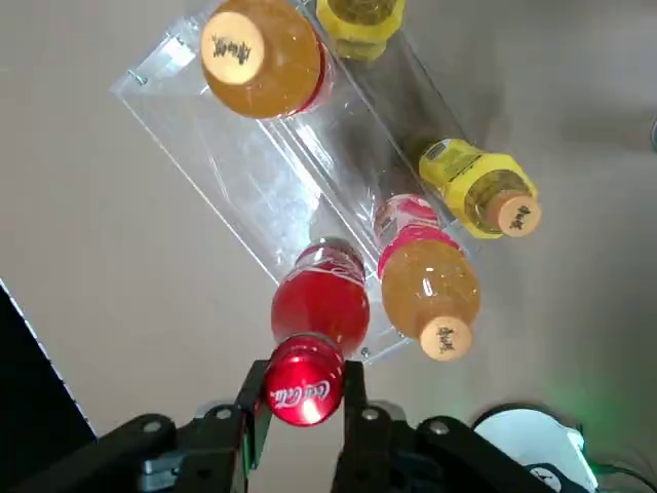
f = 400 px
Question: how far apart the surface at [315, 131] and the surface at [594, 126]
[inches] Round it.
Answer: 12 in

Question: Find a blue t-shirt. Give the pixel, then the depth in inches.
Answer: no blue t-shirt in this image

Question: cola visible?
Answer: yep

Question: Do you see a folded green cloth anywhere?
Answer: nope

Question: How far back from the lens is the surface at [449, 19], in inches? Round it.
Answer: 16 in

